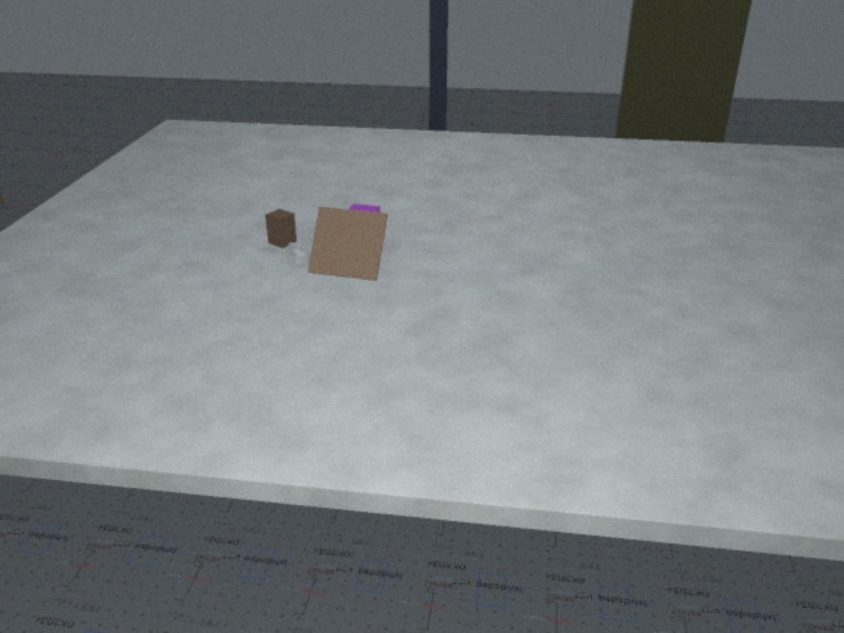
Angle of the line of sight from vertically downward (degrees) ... 60
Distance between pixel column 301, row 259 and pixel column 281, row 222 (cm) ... 8
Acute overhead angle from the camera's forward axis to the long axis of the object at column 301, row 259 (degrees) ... 24
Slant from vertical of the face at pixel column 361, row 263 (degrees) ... 39
